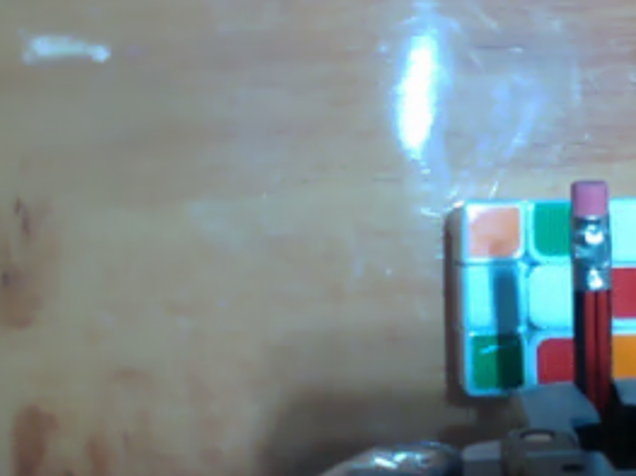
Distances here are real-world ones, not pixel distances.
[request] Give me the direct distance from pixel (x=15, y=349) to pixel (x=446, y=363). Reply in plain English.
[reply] Between pixel (x=15, y=349) and pixel (x=446, y=363), the distance is 0.141 m.
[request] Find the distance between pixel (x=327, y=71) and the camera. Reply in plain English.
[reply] Along the camera's viewing axis, pixel (x=327, y=71) is 0.364 m out.
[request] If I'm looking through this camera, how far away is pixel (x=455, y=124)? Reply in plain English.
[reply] From the lens, pixel (x=455, y=124) is about 0.361 m away.
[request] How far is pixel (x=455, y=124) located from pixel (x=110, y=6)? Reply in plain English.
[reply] The Euclidean distance from pixel (x=455, y=124) to pixel (x=110, y=6) measures 0.122 m.
